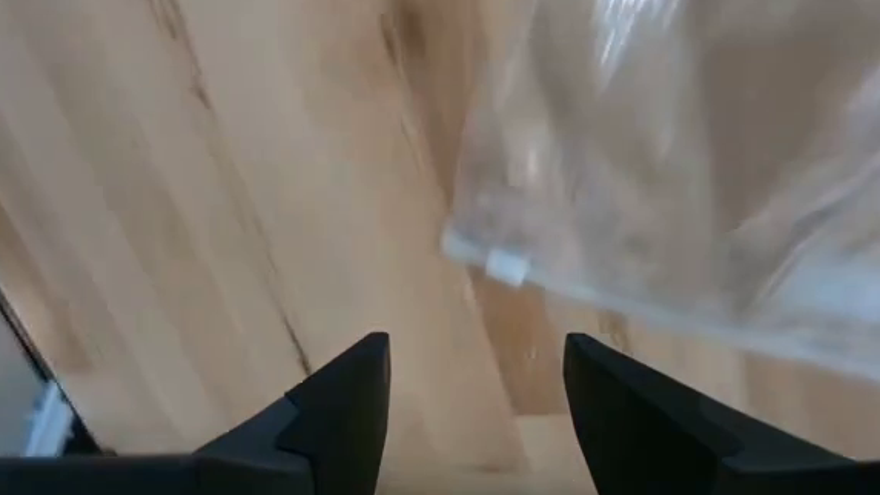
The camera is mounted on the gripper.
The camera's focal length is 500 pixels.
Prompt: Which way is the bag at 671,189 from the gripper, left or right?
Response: right

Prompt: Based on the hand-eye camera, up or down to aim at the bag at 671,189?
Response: up

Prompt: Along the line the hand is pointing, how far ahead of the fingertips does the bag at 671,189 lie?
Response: approximately 5.8 centimetres

